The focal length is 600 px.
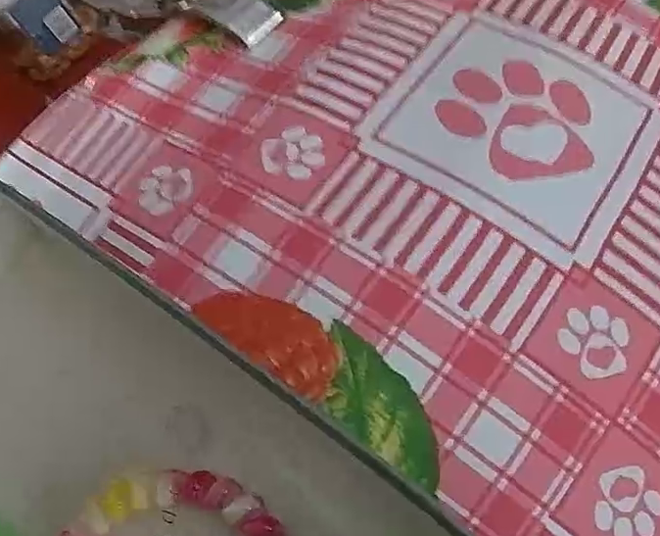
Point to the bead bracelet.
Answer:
(265,529)

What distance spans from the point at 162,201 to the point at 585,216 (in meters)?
0.122

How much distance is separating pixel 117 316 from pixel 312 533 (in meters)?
0.079

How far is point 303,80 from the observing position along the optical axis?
19.0 cm

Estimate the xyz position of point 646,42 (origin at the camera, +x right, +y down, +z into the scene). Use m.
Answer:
(0.108, -0.084, 0.178)

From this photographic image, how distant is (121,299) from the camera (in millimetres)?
160

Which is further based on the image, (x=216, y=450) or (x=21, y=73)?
(x=21, y=73)

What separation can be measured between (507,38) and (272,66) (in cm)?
7.7

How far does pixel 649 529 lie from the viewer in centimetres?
12.3

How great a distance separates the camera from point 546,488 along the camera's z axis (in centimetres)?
13.1

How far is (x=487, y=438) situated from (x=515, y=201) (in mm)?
64

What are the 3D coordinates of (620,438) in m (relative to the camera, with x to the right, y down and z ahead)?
(0.073, 0.037, 0.133)

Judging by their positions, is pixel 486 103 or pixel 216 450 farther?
pixel 486 103

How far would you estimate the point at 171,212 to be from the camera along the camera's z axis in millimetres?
178

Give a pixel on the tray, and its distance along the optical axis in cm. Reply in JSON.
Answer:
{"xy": [71, 364], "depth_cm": 15.5}

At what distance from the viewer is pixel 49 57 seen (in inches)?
18.67

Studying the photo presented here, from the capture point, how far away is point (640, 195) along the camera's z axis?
0.512 ft

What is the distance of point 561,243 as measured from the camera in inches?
6.05

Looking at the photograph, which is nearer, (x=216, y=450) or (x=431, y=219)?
(x=216, y=450)
